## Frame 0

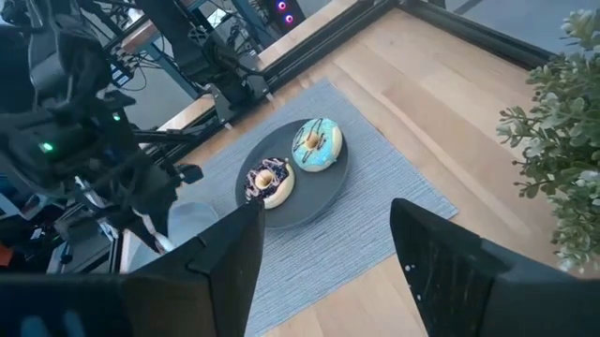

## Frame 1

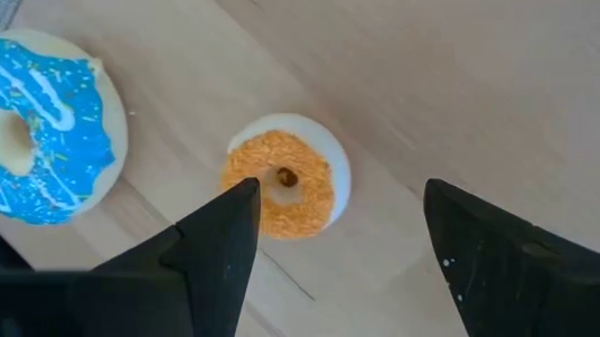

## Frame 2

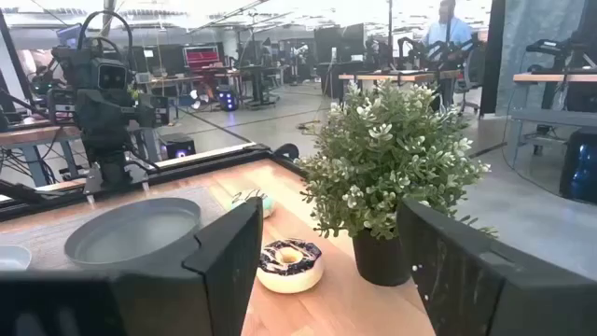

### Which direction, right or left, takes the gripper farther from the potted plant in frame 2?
Left.

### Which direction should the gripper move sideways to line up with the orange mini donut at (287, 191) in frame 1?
Left.

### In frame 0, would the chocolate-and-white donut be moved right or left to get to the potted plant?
Right.

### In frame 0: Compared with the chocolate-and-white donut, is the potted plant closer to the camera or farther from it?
Closer.

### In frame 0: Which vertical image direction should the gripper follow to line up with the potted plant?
Up.

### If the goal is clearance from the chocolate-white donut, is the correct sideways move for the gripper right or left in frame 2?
Right.

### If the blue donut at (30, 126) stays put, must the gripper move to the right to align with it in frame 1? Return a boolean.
False

